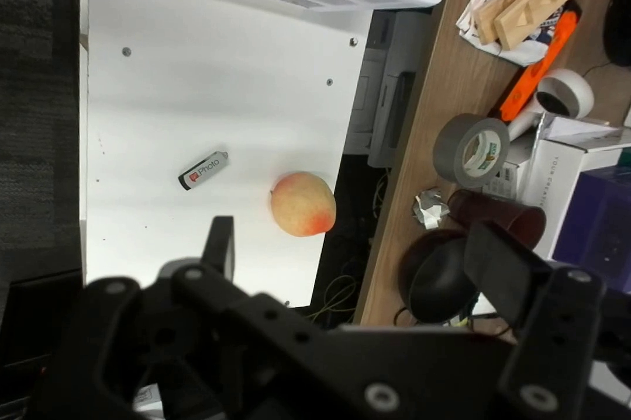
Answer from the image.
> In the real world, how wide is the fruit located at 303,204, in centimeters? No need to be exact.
7 cm
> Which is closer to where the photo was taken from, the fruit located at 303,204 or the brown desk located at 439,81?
The fruit
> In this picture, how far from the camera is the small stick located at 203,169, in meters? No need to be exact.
0.46 m
